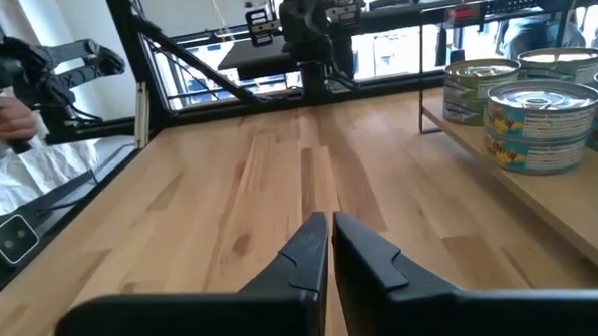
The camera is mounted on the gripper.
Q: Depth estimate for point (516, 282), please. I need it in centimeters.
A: About 25.6 centimeters.
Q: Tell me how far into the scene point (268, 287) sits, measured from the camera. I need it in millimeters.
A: Roughly 60 millimeters.
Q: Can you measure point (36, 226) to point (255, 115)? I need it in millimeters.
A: It's about 450 millimeters.
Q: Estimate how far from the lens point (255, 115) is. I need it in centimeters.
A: About 73.7 centimeters.
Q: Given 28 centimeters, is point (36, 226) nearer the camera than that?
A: no
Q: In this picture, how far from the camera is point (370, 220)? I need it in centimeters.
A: I'd estimate 35.1 centimeters.
